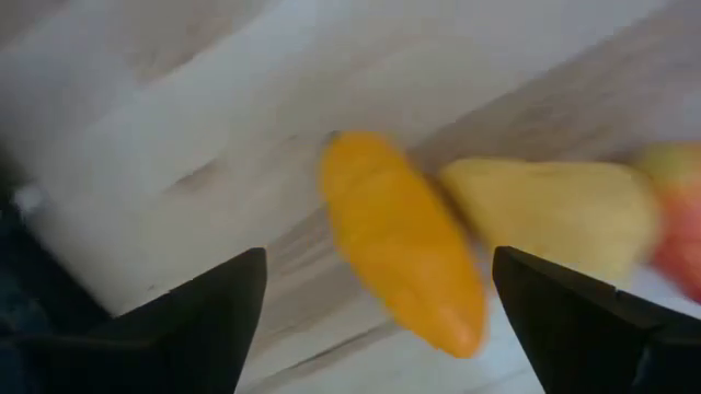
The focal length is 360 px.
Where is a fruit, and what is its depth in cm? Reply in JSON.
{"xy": [398, 236], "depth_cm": 14.1}
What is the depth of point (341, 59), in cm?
16.7
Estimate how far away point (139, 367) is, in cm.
5.1
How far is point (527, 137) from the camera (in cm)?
18.4
